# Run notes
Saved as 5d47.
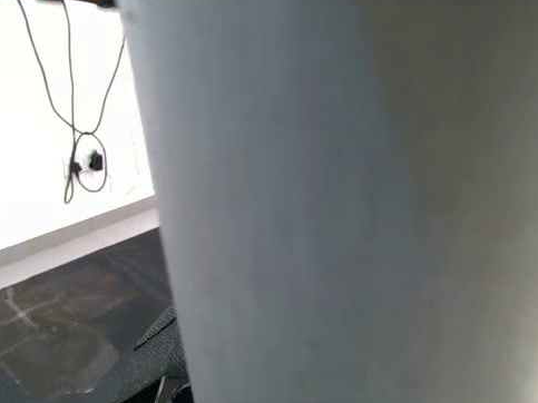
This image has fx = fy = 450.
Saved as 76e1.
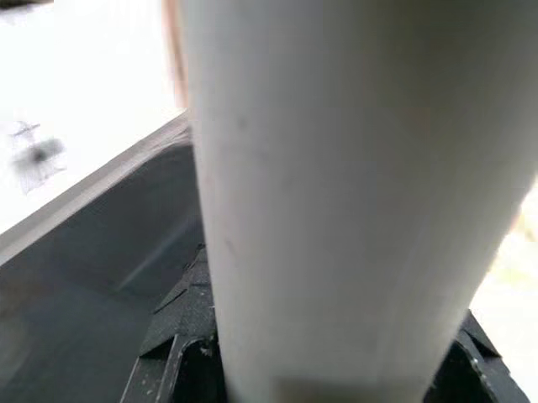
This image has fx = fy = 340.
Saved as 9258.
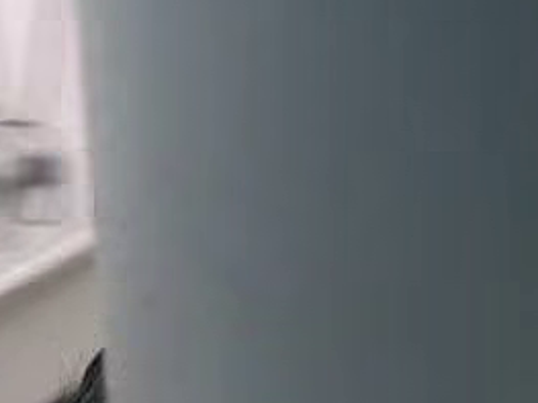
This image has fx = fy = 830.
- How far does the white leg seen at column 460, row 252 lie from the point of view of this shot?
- Around 4.6cm.
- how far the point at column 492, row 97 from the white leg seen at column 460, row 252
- approx 0.9cm
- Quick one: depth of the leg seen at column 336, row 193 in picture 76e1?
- It's about 4.5cm away.
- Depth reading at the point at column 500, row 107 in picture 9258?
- Close to 4.3cm.
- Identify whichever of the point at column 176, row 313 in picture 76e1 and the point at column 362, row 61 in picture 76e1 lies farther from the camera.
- The point at column 176, row 313 in picture 76e1 is farther.
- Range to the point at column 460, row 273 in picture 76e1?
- Close to 5.2cm.
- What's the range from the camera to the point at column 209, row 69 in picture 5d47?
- 4.6cm from the camera.
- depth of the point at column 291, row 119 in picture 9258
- Somewhere near 4.6cm.
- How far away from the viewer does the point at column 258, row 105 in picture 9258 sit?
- Maybe 4.6cm.
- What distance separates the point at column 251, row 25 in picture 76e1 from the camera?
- Depth: 3.9cm.
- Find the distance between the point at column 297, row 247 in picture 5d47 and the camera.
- It's roughly 5.1cm from the lens.
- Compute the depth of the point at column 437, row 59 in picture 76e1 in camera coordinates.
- Roughly 3.7cm from the viewpoint.
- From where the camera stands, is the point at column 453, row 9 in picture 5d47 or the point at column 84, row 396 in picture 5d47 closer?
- The point at column 453, row 9 in picture 5d47 is nearer.
